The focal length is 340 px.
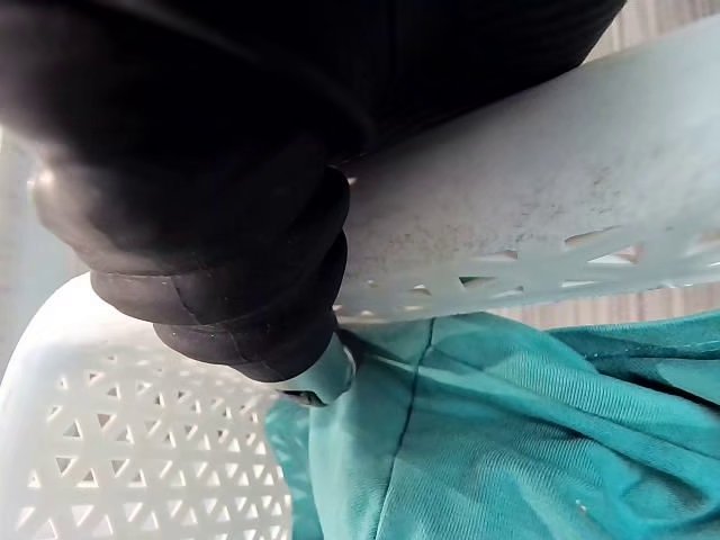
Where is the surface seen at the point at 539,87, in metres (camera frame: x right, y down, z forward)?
(0.036, -0.038, 0.065)

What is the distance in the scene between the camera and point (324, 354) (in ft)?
0.252

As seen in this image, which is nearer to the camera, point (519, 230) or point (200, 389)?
point (519, 230)

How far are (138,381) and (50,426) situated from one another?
0.026 m

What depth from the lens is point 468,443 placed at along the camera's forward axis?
0.103 m

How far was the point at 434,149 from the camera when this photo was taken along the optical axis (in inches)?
2.72

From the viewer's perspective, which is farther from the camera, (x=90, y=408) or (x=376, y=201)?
(x=90, y=408)

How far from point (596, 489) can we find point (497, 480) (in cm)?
2.9

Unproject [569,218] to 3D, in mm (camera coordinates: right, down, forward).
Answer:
(43, -13, 67)

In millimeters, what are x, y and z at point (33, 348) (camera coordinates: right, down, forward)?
(-93, 19, 98)

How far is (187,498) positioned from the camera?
5.25 inches

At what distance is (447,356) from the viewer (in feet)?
0.380

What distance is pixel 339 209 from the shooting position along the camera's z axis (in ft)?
0.201

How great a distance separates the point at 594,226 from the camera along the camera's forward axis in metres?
0.067

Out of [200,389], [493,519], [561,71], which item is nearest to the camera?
[561,71]

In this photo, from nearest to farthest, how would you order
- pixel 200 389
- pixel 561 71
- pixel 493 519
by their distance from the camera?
1. pixel 561 71
2. pixel 493 519
3. pixel 200 389

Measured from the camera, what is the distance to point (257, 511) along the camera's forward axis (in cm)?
15.1

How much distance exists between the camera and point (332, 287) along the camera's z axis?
6.8cm

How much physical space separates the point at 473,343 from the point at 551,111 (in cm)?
7.2

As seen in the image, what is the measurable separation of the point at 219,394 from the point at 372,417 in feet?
0.236

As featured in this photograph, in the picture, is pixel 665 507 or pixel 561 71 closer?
pixel 561 71

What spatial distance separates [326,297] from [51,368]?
0.095 meters

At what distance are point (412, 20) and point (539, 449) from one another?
0.366 ft
